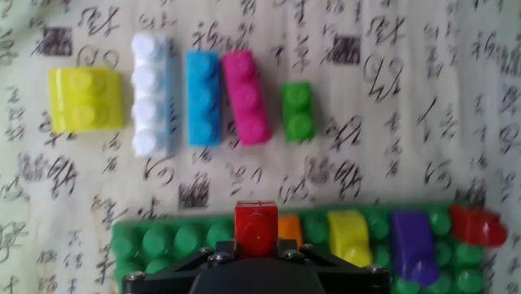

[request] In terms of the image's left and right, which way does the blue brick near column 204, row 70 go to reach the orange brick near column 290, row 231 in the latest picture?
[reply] right
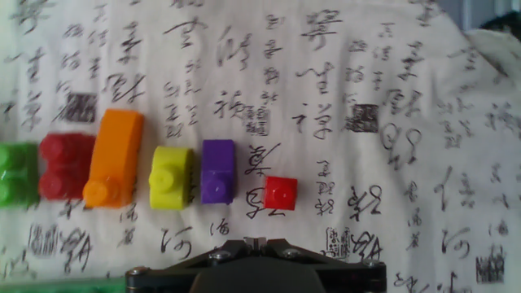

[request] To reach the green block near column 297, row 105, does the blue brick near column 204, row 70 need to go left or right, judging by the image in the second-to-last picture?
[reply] right
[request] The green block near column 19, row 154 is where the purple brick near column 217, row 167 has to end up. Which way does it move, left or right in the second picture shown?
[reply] left
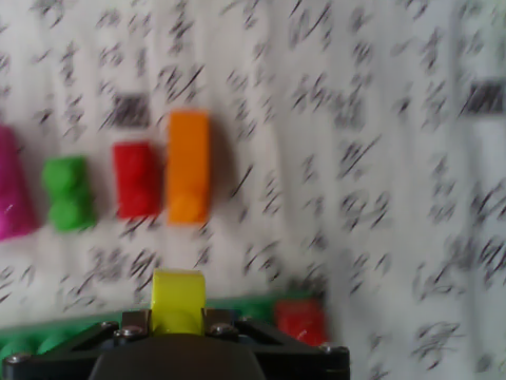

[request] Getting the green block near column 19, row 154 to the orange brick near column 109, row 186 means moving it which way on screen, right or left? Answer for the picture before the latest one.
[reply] right
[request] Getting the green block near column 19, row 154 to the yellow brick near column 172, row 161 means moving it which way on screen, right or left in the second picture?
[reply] right
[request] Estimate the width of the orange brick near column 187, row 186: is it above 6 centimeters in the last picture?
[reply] nope
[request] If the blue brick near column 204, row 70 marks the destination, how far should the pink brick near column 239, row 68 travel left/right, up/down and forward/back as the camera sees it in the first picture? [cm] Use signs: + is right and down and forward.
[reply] -3.3, 0.2, -0.1
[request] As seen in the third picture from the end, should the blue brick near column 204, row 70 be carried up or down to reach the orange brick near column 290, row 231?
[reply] down
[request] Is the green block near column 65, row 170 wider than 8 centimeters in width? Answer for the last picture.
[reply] nope
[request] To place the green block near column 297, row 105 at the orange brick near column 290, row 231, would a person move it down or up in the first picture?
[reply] down
